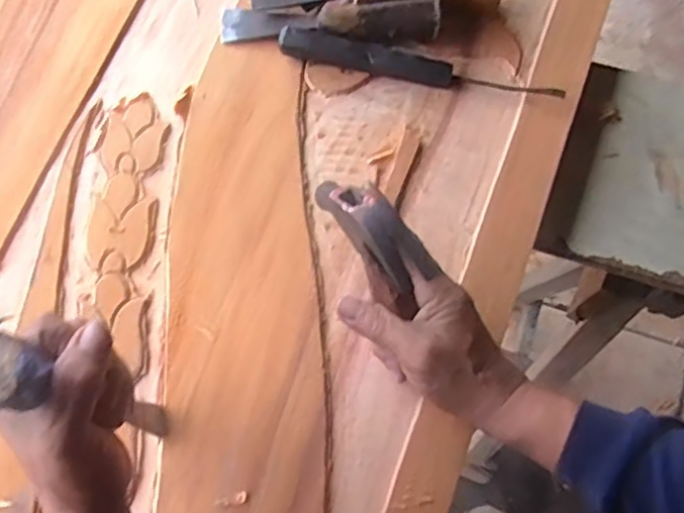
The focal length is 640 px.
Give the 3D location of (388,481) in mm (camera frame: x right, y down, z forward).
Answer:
(33, 169, 478)

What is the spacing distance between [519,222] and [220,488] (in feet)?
1.048

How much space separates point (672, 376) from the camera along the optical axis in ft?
4.829

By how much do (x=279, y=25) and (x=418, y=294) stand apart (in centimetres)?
29.6

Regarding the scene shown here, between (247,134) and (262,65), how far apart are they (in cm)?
7.1

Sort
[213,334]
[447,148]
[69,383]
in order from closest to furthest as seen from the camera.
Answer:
[69,383] < [213,334] < [447,148]

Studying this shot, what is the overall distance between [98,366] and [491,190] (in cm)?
36.8

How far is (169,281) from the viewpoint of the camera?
0.514 metres

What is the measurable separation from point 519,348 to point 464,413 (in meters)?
0.932

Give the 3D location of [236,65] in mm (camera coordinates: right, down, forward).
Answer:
(-97, -172, 579)

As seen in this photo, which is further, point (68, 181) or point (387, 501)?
point (68, 181)

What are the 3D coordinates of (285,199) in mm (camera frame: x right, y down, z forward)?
(-50, -48, 542)

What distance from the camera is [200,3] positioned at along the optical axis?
1.962 feet

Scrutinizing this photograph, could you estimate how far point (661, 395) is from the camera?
145.2 cm

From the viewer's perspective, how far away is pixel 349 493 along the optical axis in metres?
0.472

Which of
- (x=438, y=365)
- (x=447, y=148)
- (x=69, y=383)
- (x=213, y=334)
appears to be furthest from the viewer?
(x=447, y=148)

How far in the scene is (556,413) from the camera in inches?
16.83

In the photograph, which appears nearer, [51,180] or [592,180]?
[51,180]

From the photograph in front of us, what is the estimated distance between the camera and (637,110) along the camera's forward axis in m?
0.624

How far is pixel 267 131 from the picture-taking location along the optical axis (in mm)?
561

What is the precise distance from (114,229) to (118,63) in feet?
0.521

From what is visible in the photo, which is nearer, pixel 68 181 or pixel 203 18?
pixel 68 181

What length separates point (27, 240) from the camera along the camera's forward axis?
0.515 meters
